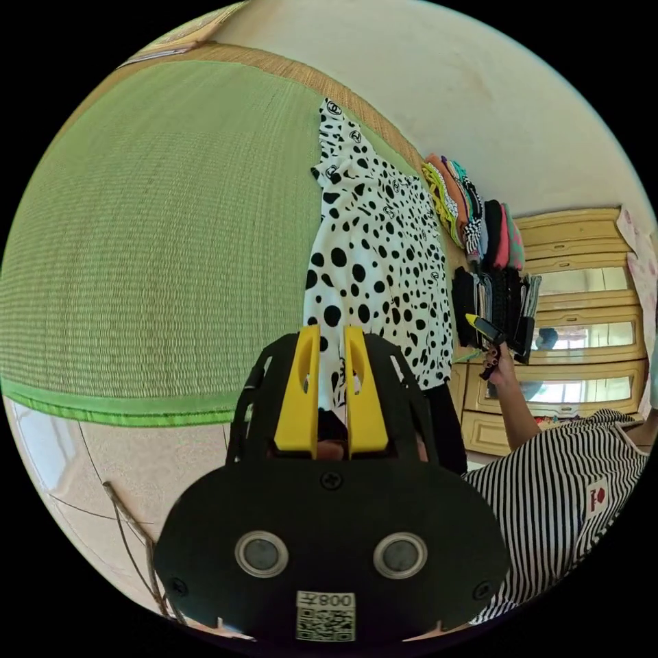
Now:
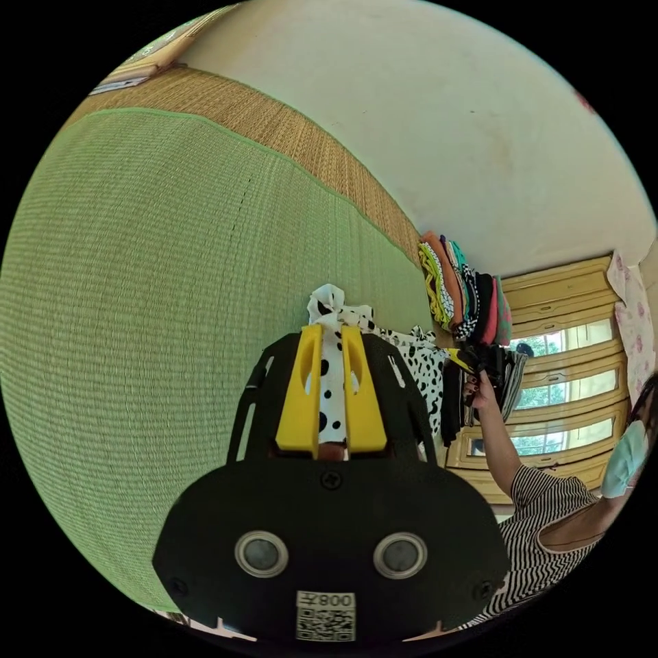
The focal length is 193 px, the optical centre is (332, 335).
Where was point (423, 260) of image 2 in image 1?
[426, 174]
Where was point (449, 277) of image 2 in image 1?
[452, 187]
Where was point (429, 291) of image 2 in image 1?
[433, 197]
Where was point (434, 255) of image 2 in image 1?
[437, 171]
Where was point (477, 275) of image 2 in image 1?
[485, 201]
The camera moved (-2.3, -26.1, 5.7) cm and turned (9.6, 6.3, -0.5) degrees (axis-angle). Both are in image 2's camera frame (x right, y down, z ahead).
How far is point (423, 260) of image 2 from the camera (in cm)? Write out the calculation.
Same point in image 1: (426, 174)
Lens distortion: too large to triangulate
Estimated depth ≈ 64.3 cm
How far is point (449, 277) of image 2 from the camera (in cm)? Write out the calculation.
Same point in image 1: (452, 187)
Lens distortion: too large to triangulate
Estimated depth ≈ 60.5 cm
